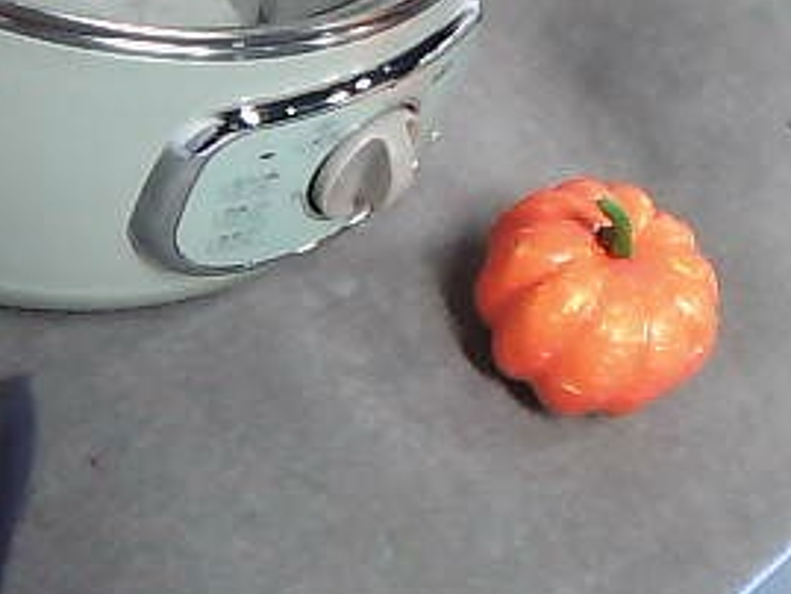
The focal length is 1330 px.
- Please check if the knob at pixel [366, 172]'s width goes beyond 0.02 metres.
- Yep
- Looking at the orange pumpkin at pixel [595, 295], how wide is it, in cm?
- Roughly 8.0 centimetres
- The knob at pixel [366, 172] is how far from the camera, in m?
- Roughly 0.383 metres
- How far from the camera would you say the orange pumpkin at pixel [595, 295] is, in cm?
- Roughly 43.3 centimetres
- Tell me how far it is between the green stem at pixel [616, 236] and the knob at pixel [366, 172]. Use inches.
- Roughly 4.0 inches
